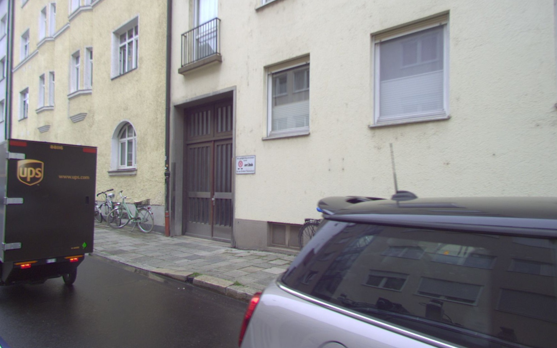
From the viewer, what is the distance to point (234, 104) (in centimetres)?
774

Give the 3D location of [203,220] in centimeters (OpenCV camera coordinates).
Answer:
(-205, 124, 924)

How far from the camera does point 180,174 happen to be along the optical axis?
9.43 meters

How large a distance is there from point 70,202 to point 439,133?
5.11 m

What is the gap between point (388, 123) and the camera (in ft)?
18.0

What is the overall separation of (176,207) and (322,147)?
492 centimetres

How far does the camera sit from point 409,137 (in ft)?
17.5

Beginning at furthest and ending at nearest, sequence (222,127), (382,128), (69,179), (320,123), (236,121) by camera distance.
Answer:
(222,127) → (236,121) → (320,123) → (382,128) → (69,179)

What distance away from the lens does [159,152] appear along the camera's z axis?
9.65 m

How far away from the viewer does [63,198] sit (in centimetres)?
406

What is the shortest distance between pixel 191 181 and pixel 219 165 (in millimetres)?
1278

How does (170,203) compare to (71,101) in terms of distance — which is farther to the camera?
(71,101)

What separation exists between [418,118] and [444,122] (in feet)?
1.22

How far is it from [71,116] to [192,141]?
765 cm

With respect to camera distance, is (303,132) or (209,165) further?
(209,165)

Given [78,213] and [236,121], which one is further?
[236,121]

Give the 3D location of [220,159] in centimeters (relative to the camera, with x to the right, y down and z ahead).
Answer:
(-148, -37, 866)

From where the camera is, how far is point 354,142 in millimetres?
5835

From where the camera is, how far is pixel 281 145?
22.6 ft

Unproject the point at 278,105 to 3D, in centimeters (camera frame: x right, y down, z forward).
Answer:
(-1, -142, 728)

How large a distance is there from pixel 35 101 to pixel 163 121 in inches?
495

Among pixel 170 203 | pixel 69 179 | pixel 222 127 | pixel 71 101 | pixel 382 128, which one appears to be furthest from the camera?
pixel 71 101

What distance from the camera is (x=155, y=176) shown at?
9.70m
